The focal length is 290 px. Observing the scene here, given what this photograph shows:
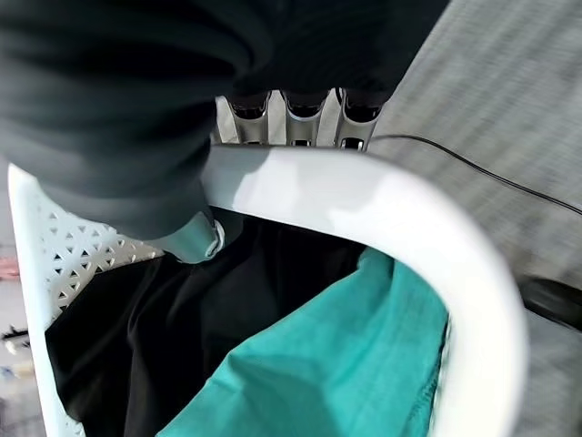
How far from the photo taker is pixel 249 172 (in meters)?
0.086

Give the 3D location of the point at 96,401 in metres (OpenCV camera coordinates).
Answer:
(-0.120, 0.113, 0.192)

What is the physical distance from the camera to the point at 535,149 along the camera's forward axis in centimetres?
52.9

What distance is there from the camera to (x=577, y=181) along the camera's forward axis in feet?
1.608

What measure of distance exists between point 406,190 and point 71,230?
21.4cm

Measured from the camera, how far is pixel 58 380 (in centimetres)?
18.9

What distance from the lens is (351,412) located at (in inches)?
4.54

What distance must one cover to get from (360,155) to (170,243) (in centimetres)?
5.9

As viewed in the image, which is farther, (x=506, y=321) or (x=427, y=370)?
(x=427, y=370)

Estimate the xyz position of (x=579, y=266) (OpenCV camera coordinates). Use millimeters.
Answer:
(528, 59, 493)

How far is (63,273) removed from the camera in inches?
7.69

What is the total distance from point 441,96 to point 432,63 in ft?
0.268

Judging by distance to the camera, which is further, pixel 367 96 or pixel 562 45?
pixel 562 45

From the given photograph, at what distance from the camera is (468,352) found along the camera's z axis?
0.076m

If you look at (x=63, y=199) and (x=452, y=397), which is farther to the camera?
(x=452, y=397)

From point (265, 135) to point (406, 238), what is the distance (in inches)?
3.71

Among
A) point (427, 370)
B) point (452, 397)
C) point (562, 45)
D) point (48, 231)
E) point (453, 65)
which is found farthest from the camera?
point (453, 65)

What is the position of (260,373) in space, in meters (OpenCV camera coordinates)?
(-0.007, 0.062, 0.126)

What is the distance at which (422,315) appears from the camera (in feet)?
0.372

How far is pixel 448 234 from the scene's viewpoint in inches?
2.78

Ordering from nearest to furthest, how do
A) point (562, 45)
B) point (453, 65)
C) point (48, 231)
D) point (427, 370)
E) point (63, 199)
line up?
point (63, 199)
point (427, 370)
point (48, 231)
point (562, 45)
point (453, 65)

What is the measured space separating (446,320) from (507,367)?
34mm

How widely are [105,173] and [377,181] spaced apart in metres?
0.061
